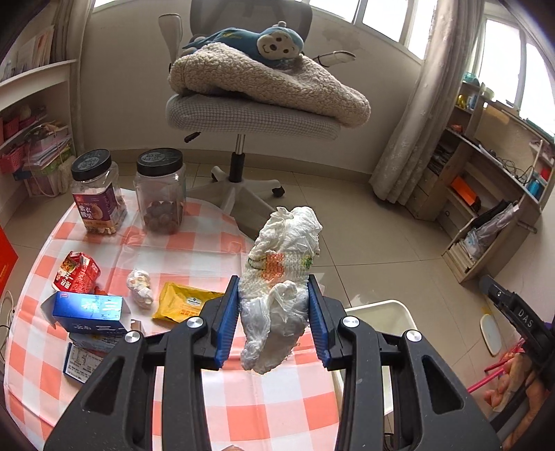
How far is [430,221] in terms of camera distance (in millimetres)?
1383

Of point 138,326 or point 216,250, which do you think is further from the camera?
point 216,250

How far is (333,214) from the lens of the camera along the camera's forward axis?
1102mm

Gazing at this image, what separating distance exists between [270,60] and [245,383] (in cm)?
68.2

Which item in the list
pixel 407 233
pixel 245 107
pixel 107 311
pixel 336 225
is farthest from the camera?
pixel 407 233

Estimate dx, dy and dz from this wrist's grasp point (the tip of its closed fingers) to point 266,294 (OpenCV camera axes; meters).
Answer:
(-0.003, -0.002, -0.025)

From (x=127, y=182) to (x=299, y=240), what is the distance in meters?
1.190

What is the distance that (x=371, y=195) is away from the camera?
139.0cm

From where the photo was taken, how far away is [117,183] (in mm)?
360

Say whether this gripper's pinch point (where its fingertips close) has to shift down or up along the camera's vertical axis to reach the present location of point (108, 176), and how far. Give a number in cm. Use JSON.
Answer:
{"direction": "up", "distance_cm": 13.9}

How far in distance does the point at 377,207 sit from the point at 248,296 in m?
1.384

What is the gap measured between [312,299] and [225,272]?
30.8 centimetres

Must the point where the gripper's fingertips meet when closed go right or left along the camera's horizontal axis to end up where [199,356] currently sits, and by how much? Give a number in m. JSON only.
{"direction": "left", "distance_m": 0.025}

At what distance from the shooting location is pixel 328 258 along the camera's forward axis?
852mm

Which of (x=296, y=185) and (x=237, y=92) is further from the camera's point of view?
(x=296, y=185)

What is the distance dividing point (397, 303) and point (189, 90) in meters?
0.677

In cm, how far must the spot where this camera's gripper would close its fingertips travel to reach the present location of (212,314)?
5.4

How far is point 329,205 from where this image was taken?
1.153 m

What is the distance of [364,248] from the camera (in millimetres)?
955

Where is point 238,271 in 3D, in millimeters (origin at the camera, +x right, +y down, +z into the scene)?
(-64, 77, 389)

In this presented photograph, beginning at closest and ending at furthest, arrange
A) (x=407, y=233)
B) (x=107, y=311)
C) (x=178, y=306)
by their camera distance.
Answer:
1. (x=107, y=311)
2. (x=178, y=306)
3. (x=407, y=233)

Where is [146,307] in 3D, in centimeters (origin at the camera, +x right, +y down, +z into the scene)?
(-20.7, 12.7, 28.8)

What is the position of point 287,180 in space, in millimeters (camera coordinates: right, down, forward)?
(86, -293, 1263)

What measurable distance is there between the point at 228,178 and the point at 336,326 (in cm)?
80.6

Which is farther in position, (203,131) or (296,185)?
(296,185)

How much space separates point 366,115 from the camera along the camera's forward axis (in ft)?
1.734

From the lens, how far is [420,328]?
657 millimetres
